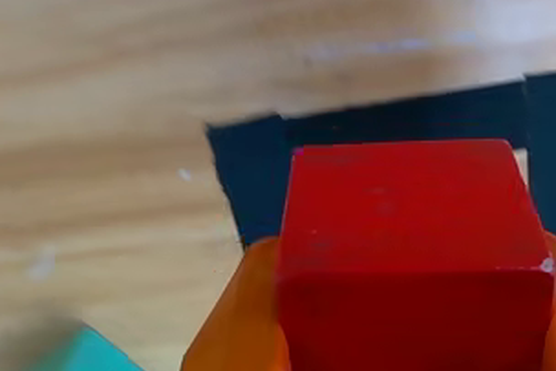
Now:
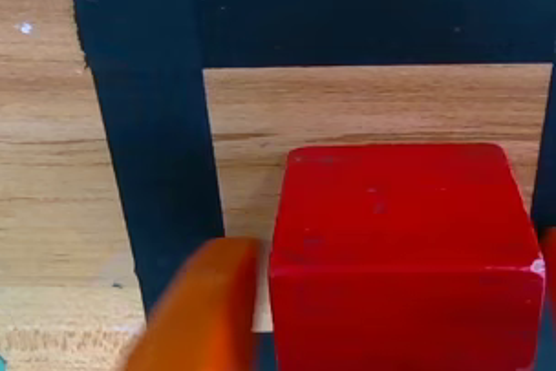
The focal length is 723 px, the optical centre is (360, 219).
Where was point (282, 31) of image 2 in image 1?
hidden
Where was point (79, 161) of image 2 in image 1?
[219, 253]
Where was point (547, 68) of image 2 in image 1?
[524, 152]
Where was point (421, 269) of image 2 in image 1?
moved
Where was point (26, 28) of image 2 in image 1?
[184, 175]
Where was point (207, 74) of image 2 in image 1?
hidden
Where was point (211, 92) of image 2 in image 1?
hidden
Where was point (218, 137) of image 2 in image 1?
hidden
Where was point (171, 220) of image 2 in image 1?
hidden
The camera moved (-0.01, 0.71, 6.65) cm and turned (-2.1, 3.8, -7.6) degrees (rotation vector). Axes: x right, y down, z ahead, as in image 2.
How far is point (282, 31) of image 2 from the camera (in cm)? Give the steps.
Same point in image 1: hidden, so can't triangulate
Depth ≈ 12.4 cm
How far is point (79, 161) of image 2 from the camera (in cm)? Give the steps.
Same point in image 1: (219, 253)
Lens distortion: small
Corrected for the turn = (219, 253) rotated by (2.1, -3.8, 7.6) degrees = (167, 204)
Parallax in x = 167 - 79 = 88 px
Pixels from centre = 167 - 360 = -193 px
Depth = (focal length * move right - pixels from centre * move ahead) / parallax = (723 * (-0.01) - (-193) * 6.65) / 88 = (-7.23 - (-1283.45)) / 88 = 1276.22 / 88 = 14.5 cm
